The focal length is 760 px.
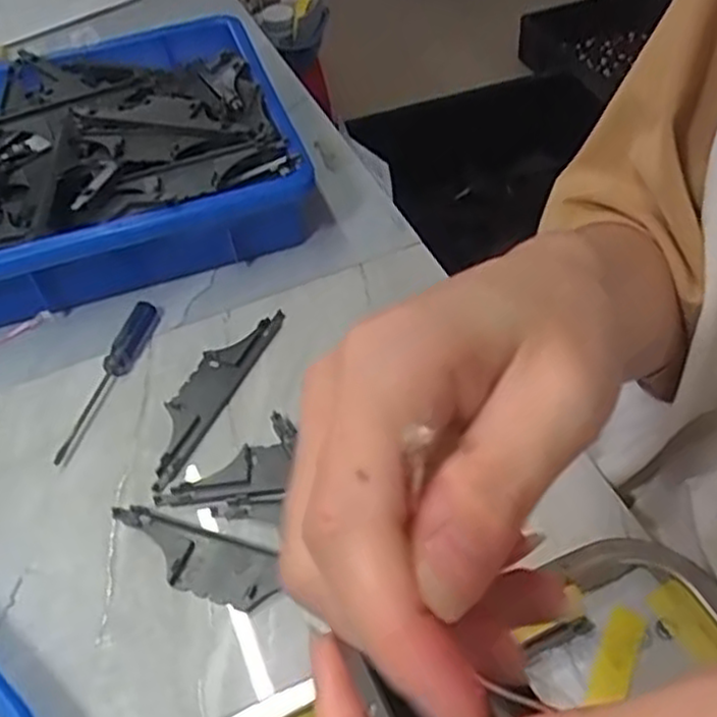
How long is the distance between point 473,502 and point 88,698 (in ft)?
0.905

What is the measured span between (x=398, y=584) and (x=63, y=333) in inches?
16.48

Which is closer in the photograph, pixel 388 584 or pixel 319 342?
pixel 388 584

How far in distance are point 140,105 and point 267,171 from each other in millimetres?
133

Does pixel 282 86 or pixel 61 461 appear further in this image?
pixel 282 86

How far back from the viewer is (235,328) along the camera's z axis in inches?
18.83

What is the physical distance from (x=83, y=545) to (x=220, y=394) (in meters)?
0.111

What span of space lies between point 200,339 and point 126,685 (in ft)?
0.684

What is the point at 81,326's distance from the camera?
500 mm

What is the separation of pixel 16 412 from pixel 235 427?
0.432 feet

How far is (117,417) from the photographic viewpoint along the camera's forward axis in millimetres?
442

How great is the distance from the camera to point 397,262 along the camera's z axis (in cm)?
51.5

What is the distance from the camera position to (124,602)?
374mm

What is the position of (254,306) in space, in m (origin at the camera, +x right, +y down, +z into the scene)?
(-0.067, -0.034, 0.491)

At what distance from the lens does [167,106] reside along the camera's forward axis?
0.537 m

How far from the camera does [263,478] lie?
407 millimetres

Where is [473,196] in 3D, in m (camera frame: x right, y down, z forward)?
(0.212, -0.300, 1.410)

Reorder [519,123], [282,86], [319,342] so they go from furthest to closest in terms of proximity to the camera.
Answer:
[519,123]
[282,86]
[319,342]

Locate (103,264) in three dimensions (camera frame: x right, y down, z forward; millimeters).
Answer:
(-159, -59, 474)

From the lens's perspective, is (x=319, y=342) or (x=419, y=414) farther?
(x=319, y=342)

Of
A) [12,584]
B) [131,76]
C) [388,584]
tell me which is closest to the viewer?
[388,584]

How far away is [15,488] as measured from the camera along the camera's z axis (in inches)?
16.38

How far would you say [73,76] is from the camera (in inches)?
22.80
